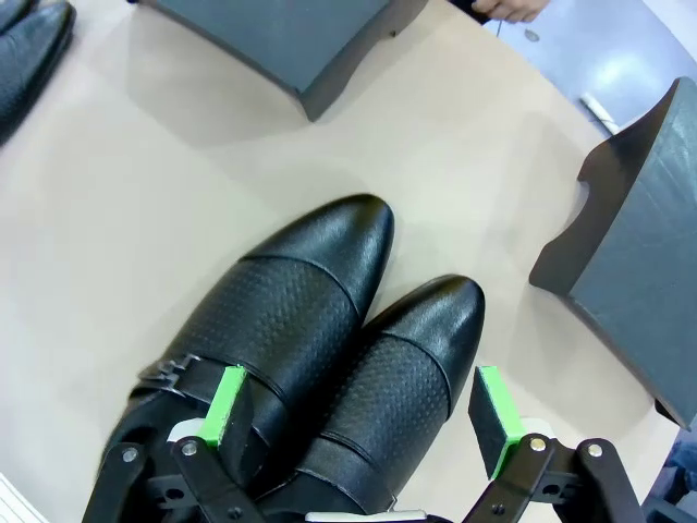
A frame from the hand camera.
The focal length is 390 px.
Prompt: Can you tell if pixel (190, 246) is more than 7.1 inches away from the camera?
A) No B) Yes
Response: B) Yes

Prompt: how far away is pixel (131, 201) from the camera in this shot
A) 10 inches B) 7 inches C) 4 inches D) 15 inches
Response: A) 10 inches

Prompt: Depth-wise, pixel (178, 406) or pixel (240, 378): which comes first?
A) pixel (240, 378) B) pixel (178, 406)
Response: A) pixel (240, 378)

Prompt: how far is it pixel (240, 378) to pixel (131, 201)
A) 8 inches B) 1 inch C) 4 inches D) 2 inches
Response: A) 8 inches

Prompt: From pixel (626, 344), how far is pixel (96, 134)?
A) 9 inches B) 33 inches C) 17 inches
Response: C) 17 inches

